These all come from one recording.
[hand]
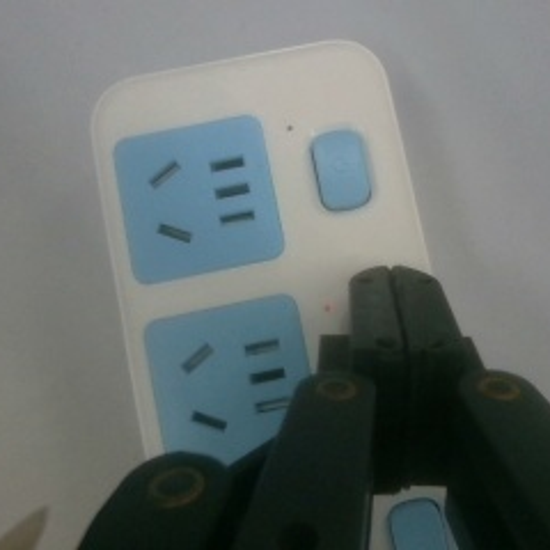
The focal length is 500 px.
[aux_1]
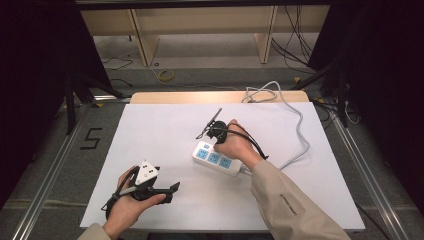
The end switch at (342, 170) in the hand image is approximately 1.1 cm in width.
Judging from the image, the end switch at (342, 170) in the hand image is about 1.8 cm long.
